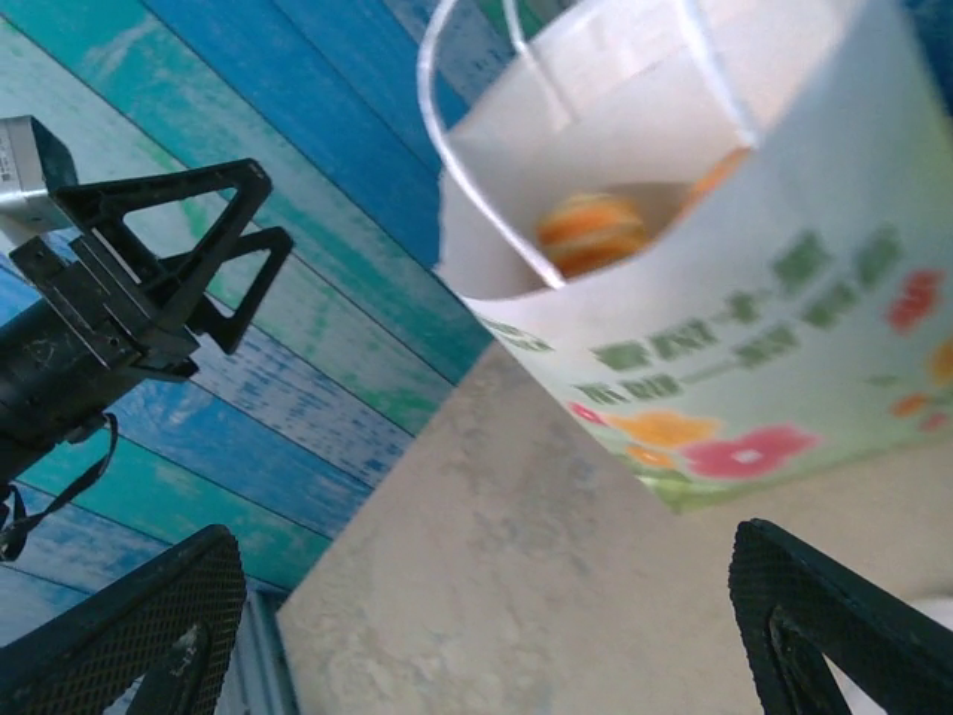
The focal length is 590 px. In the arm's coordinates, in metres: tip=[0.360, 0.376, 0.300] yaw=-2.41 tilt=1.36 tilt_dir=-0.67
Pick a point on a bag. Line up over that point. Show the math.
Bag: pixel (772, 346)
Going straight down, the gripper lands: below the picture
Gap right in the picture ~ 0.048 m
Gap up in the picture ~ 0.113 m
Picture right, in the arm's axes = (cos(yaw), sin(yaw)) = (cos(-2.41), sin(-2.41)) = (-0.744, -0.668)
Picture up, in the arm's axes = (-sin(yaw), cos(yaw)) = (0.668, -0.744)
Move = gap right * picture right + gap up * picture up = 0.048 * (-0.744, -0.668) + 0.113 * (0.668, -0.744) = (0.040, -0.116) m
Goal = tip + move = (0.360, 0.376) + (0.040, -0.116) = (0.400, 0.260) m
Length of the move = sqrt(0.040**2 + (-0.116)**2) = 0.123 m
Lined up before moving (within 0.02 m)? 0.123 >= 0.02, so no
